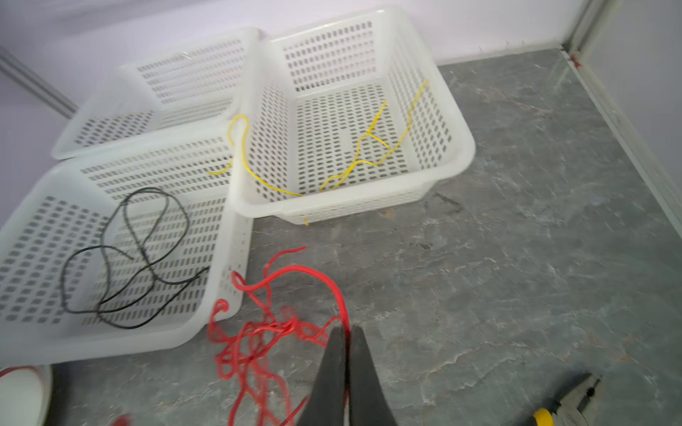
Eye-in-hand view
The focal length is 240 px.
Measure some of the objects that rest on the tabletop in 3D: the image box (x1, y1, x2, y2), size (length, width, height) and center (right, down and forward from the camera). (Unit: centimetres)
- white plastic basket: [230, 7, 475, 224]; [35.1, 26.0, 10.9]; [0.1, -13.6, 36.3] cm

